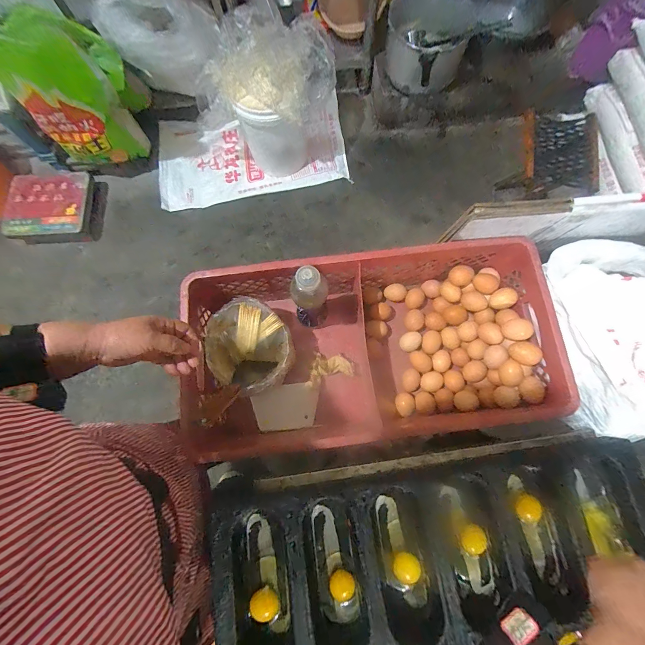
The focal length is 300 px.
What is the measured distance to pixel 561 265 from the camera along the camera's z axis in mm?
580

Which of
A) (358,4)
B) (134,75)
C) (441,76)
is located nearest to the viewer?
(134,75)

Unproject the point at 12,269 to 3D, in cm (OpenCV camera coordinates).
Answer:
(-148.3, -25.2, 150.1)

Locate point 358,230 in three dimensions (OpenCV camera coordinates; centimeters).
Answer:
(18.9, -47.1, 155.1)

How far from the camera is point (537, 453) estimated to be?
1.464 ft

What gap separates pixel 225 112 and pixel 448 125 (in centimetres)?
103.5

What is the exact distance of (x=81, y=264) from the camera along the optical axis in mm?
1401

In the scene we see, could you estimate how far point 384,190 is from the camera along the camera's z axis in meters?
1.48

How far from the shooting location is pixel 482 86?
1372 millimetres

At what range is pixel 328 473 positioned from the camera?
46.2 cm

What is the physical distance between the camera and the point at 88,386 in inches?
49.89

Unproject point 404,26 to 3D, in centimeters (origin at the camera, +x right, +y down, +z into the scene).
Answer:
(36.8, -131.5, 134.5)

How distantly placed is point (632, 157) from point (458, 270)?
98.2 centimetres

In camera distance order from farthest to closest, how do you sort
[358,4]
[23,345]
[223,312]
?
[358,4] → [223,312] → [23,345]

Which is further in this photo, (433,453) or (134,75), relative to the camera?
(134,75)

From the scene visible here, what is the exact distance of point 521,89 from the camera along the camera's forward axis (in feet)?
4.45

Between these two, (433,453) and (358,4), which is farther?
(358,4)

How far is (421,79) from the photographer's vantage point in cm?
129.7

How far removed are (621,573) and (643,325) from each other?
0.52 meters

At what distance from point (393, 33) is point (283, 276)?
1.48 metres

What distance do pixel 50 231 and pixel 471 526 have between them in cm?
173.4

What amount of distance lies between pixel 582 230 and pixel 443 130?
1.21m

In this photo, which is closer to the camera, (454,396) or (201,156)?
(454,396)
